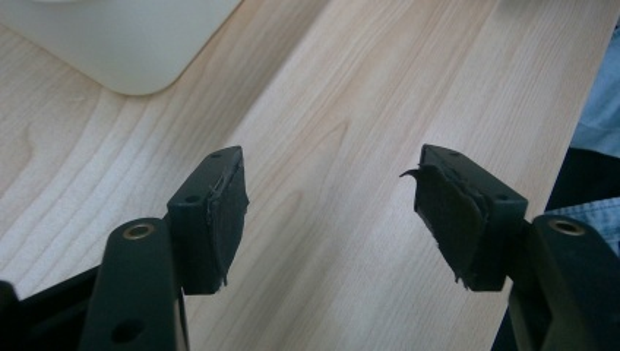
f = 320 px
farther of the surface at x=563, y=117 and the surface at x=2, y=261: The surface at x=563, y=117.
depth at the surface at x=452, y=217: 9 centimeters.
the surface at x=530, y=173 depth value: 19 centimeters.
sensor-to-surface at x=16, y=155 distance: 16 centimeters.
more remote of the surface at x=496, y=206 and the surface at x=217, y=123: The surface at x=217, y=123.
